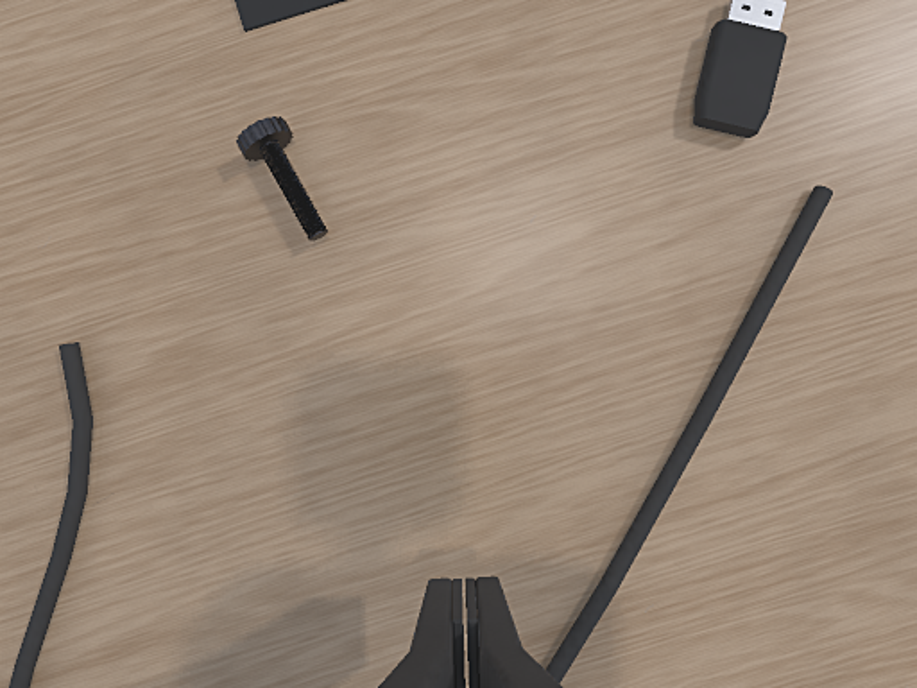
Taken left-right from the claw, the bolt is located 2.0 inches to the left.
The side of the gripper that the plug is on is the right.
The forward distance from the fingertips along the gripper's axis to the bolt is 1.4 inches.
For the fingers to line up with the spot at (720, 74), the hand should shift 2.7 inches to the right.
The sideways and vertical offset from the gripper's axis to the spot at (880, 452) is 4.6 inches to the right and 1.1 inches up.
The depth of the plug is 6.7 inches.
